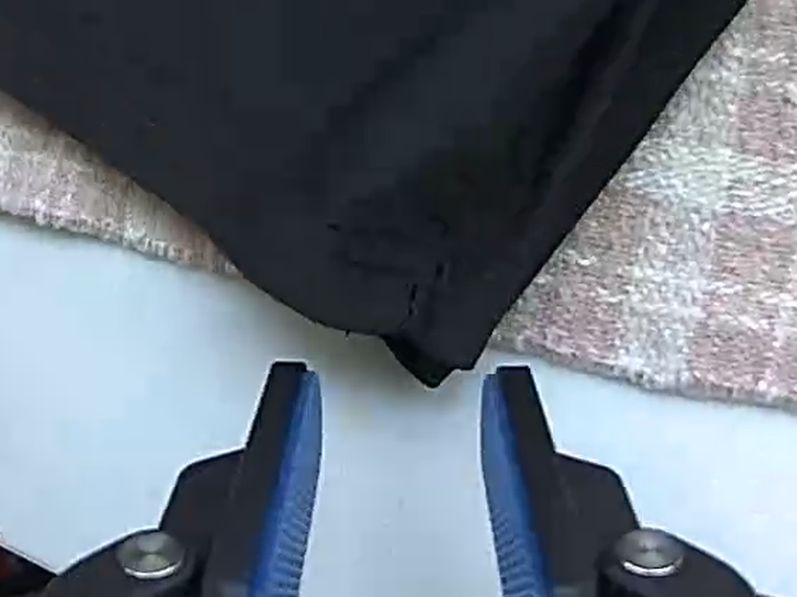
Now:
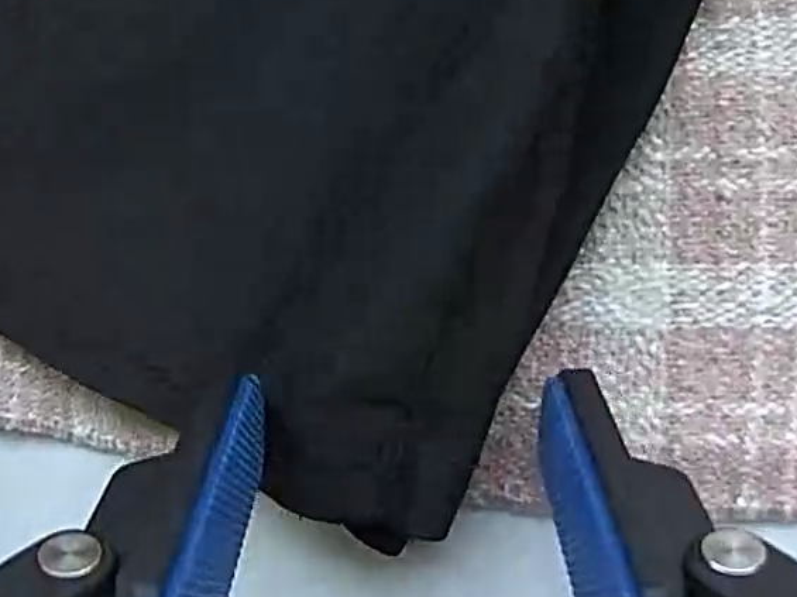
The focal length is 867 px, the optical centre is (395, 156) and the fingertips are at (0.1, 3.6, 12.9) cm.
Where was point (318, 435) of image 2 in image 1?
[360, 258]
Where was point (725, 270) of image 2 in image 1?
[781, 167]
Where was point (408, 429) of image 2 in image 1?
[448, 269]
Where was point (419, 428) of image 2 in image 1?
[460, 269]
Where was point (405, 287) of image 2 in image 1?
[461, 141]
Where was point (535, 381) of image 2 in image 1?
[593, 242]
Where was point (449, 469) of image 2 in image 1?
[485, 311]
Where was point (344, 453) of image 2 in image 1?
[383, 278]
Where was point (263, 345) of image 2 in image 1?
[317, 169]
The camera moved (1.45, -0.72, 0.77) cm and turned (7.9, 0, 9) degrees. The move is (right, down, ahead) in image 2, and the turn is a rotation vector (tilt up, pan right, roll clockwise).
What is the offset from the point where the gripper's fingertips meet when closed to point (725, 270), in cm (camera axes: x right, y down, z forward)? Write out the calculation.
Match in image 1: (781, 167)
Lens distortion: too large to triangulate
Depth by eye ≈ 12.3 cm
Right of the camera ≈ 5.0 cm
Down from the camera ≈ 1.7 cm
Offset = (right, down, depth) - fingertips = (5.0, 1.7, 12.3) - (0.1, 3.6, 12.9) = (4.9, -1.9, -0.6) cm
Would the fingertips close on that exact spot? no
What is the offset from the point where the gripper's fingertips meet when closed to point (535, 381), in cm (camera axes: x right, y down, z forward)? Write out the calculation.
Match in image 1: (593, 242)
Lens distortion: small
Corrected for the turn = (593, 242) rotated by (-7.9, 0, -9) degrees = (618, 332)
Shift in x = 618 - 535 = 83 px
Pixels from centre = 618 - 395 = 223 px
Depth = (focal length × move right - pixels from centre × move ahead) / shift = (867 × 1.45 - 223 × 0.77) / 83 = (1257.15 - 171.71) / 83 = 1085.44 / 83 = 13.1 cm
Right of the camera = (x - centre x) × depth / focal length = (535 - 395) × 13.1 / 867 = 2.1 cm
Down from the camera = (y - centre y) × depth / focal length = (381 - 156) × 13.1 / 867 = 3.4 cm
Offset = (right, down, depth) - fingertips = (2.1, 3.4, 13.1) - (0.1, 3.6, 12.9) = (2.0, -0.2, 0.2) cm
Would the fingertips close on that exact spot? maybe
